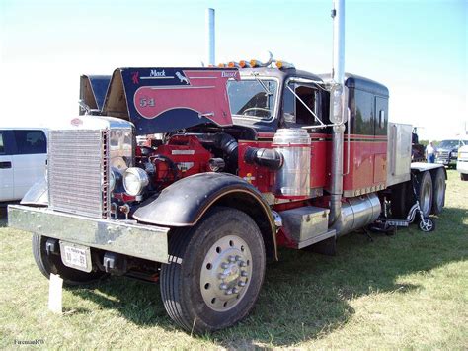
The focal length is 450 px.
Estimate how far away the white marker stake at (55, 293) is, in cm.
411.3
